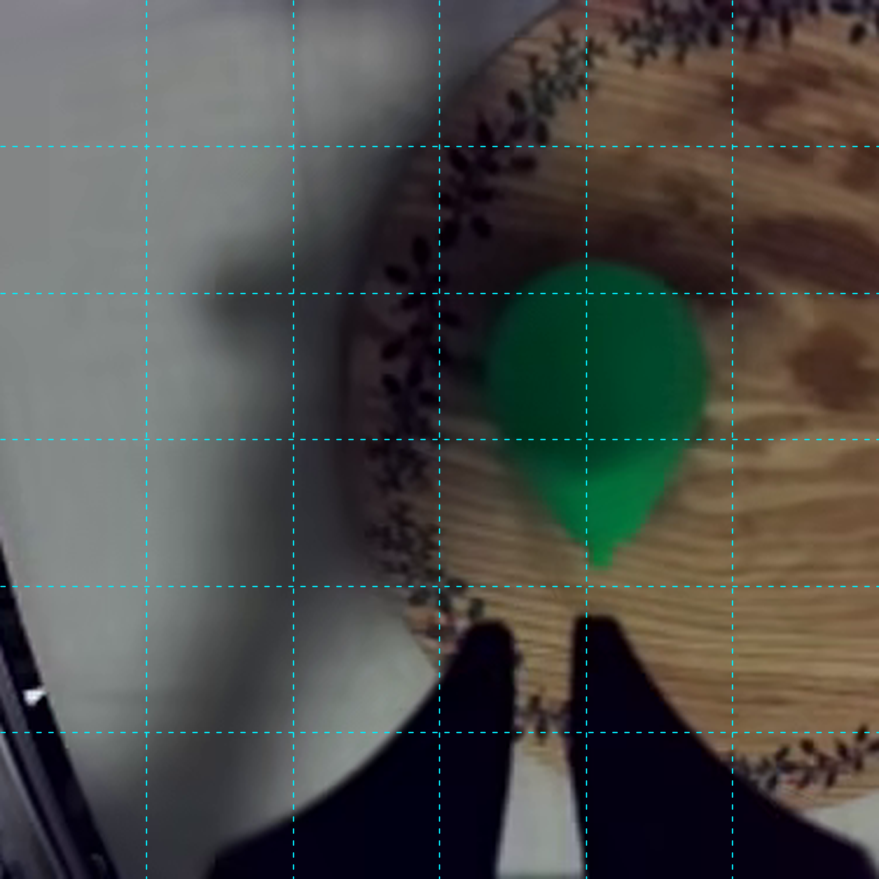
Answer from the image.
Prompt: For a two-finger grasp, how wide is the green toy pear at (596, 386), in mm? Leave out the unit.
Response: 63

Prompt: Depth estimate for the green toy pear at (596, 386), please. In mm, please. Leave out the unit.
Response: 235

